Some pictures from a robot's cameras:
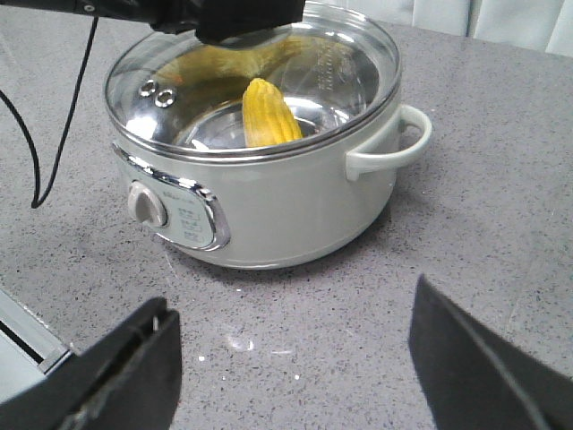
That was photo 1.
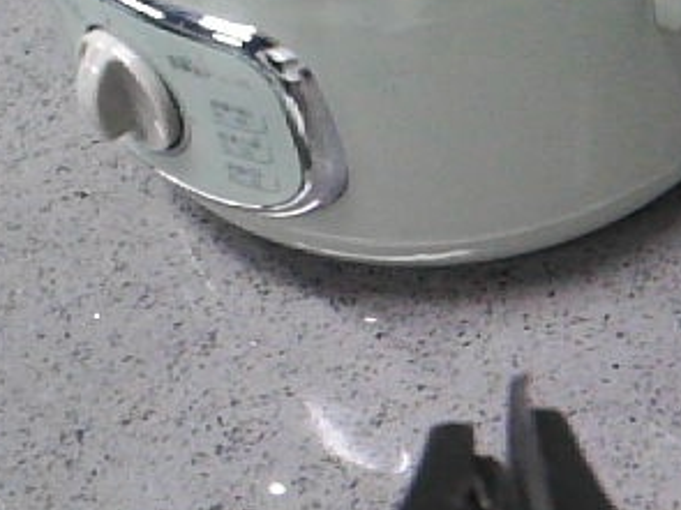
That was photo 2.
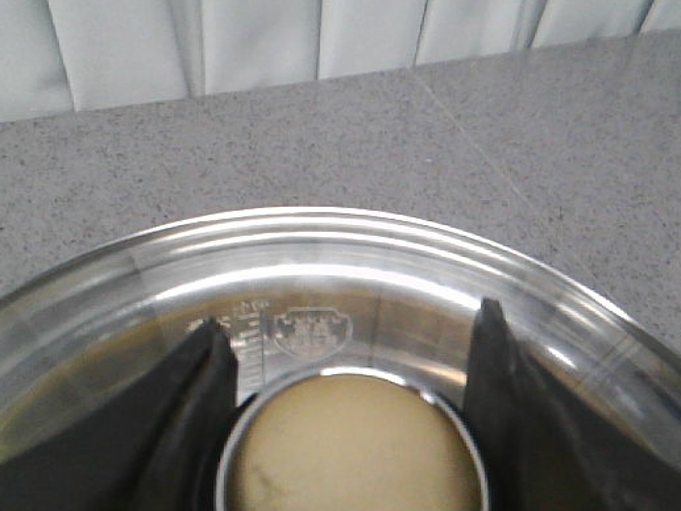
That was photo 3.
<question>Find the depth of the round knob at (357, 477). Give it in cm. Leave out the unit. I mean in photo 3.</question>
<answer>9.5</answer>
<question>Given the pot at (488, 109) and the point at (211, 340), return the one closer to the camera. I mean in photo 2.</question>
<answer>pot at (488, 109)</answer>
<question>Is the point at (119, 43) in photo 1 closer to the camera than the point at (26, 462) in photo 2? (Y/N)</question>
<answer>N</answer>
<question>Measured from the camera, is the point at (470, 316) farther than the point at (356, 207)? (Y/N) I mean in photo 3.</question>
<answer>N</answer>
